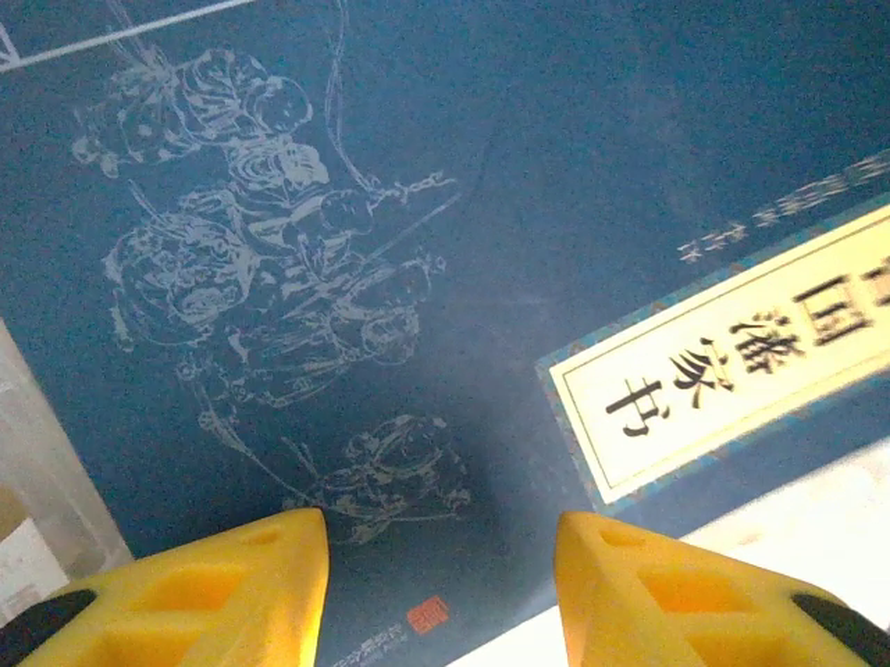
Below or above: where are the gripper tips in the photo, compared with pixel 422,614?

Above

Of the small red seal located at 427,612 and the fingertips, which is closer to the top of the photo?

The fingertips

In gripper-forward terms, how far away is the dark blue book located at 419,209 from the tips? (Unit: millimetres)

24 mm

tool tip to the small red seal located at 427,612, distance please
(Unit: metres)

0.016 m

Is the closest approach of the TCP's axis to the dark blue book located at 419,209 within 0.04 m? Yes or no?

No

